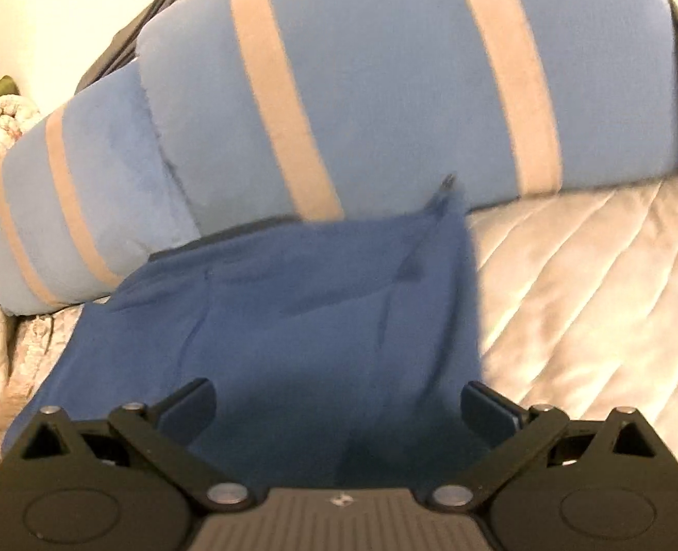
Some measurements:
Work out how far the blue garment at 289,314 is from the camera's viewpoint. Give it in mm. approximately 305 millimetres
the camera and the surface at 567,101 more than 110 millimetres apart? yep
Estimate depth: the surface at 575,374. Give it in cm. approximately 19.8 centimetres
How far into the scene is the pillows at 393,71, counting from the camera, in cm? approximately 27.8 centimetres
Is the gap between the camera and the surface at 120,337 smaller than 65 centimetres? yep
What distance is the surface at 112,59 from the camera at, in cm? approximately 41.9 centimetres
